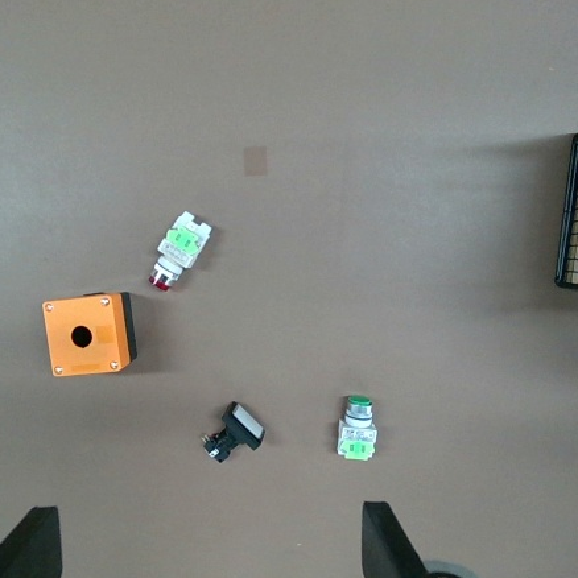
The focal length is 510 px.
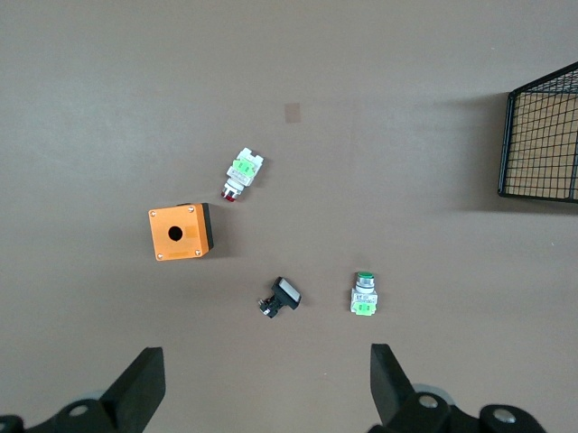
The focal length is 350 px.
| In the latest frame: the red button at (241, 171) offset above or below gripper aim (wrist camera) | up: 10.3 cm |
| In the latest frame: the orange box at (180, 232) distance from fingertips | 39.3 cm |
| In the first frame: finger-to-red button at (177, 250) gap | 39.5 cm |
